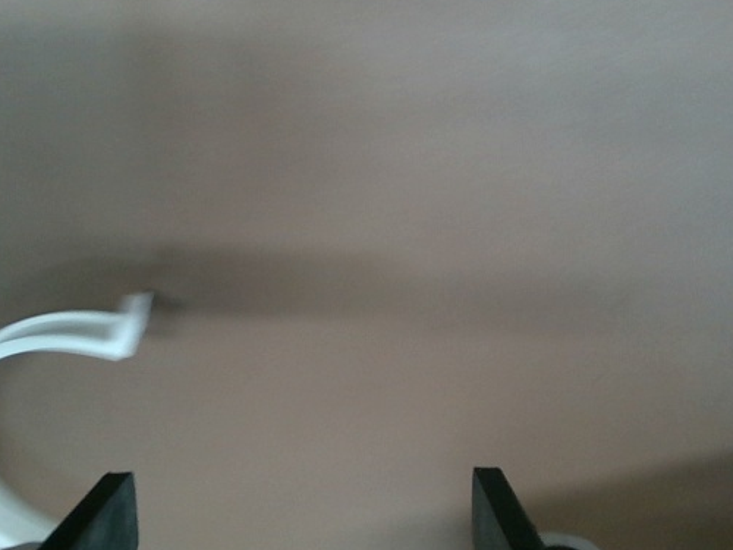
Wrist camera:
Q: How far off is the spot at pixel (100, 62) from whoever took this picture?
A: 24.1 centimetres
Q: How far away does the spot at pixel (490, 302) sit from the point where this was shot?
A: 30.6 centimetres
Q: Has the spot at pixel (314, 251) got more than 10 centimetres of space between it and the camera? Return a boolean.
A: True
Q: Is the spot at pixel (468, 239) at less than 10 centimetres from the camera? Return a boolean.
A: False
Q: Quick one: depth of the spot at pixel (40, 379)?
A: 30.0 centimetres
